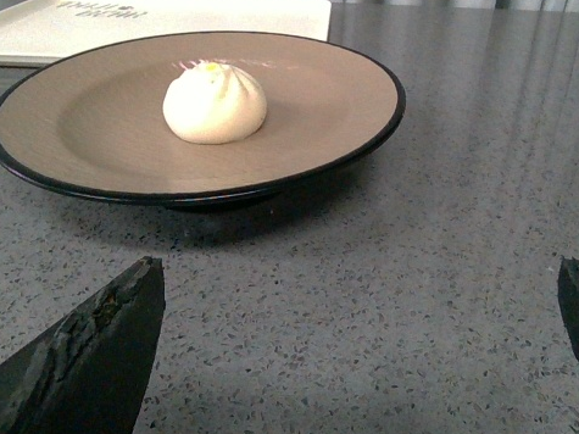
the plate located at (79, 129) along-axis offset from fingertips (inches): 6.4
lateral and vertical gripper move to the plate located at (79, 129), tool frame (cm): left by 13.6 and down by 4.7
